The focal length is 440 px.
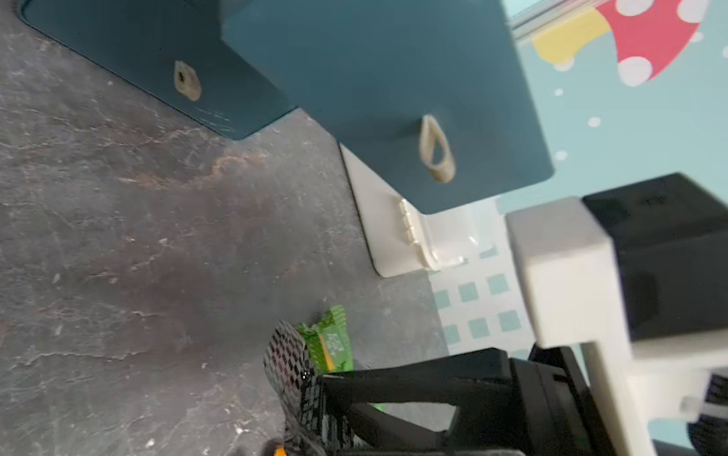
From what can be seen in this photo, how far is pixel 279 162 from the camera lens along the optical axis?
0.445m

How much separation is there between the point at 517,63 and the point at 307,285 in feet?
0.962

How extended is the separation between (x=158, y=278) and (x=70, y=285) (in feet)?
0.194

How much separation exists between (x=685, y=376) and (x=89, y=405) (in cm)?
22.9

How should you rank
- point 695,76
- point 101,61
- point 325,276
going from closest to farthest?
point 101,61, point 325,276, point 695,76

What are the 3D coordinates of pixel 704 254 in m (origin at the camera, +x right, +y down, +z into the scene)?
(0.073, 0.006, 0.116)

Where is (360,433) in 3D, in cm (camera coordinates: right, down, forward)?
(-0.3, 8.6, 20.0)

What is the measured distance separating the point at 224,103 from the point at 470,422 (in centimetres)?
25.8

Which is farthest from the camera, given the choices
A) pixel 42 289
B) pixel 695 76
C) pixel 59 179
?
pixel 695 76

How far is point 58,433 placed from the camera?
0.176m

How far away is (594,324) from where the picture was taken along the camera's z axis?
0.411 feet

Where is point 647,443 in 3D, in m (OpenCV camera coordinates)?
(0.074, 0.055, 0.137)

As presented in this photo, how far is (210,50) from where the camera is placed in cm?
27.3

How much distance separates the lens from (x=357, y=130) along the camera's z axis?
0.610ft

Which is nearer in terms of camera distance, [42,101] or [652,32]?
[42,101]

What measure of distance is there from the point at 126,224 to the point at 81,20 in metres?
0.112

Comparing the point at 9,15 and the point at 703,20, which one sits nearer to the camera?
the point at 9,15

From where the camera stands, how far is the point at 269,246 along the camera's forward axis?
38.0 cm

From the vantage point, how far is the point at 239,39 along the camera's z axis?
0.430ft

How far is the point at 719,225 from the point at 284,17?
11.5cm

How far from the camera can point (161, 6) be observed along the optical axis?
9.27 inches

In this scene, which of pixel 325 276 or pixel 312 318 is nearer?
pixel 312 318

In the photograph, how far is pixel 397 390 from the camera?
191 millimetres
